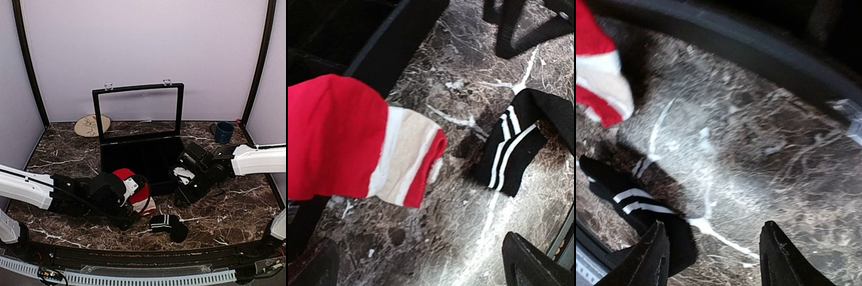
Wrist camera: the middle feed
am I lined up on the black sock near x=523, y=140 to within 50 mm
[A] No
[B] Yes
[A]
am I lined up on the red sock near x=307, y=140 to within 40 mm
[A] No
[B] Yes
[A]
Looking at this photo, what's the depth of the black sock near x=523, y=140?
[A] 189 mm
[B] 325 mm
[A]
